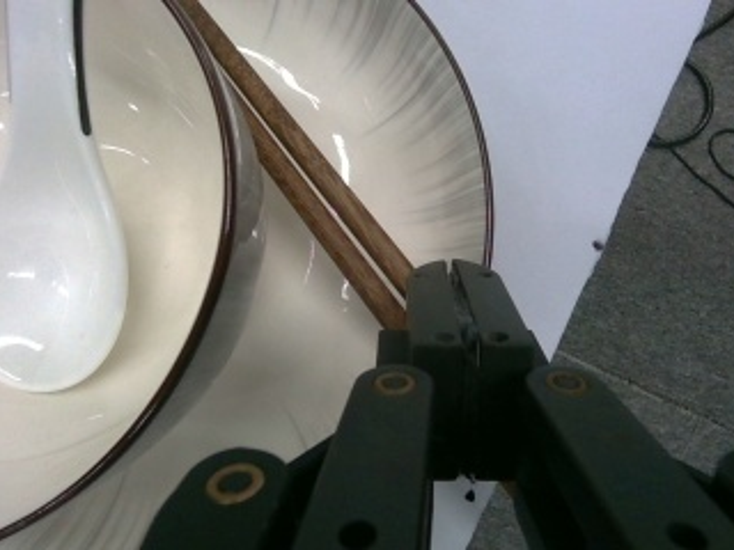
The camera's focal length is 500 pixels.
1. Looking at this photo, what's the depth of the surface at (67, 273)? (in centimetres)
approximately 12.6 centimetres
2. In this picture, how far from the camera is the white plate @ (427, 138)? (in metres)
approximately 0.140 metres
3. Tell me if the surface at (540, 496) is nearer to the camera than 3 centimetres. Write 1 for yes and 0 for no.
0
